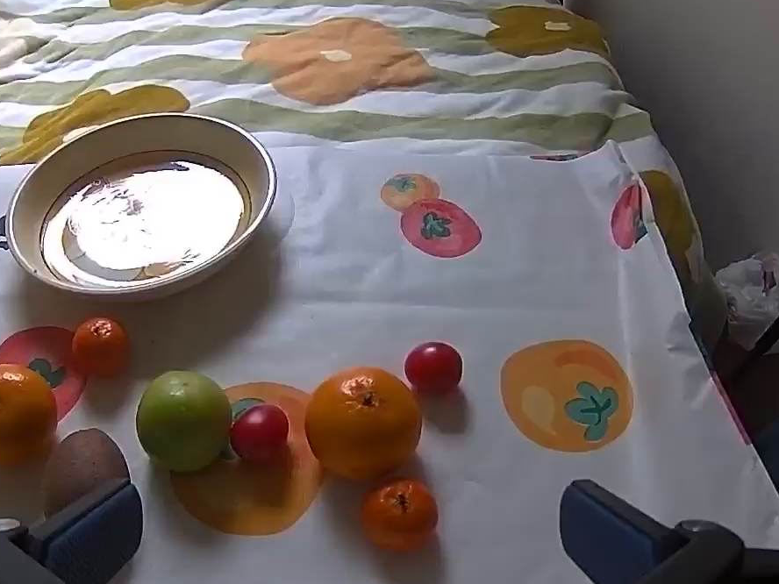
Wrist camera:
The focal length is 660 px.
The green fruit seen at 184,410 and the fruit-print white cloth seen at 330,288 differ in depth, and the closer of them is the green fruit.
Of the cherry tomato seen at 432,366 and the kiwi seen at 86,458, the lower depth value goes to the kiwi.
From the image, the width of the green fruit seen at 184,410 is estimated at 2 inches.
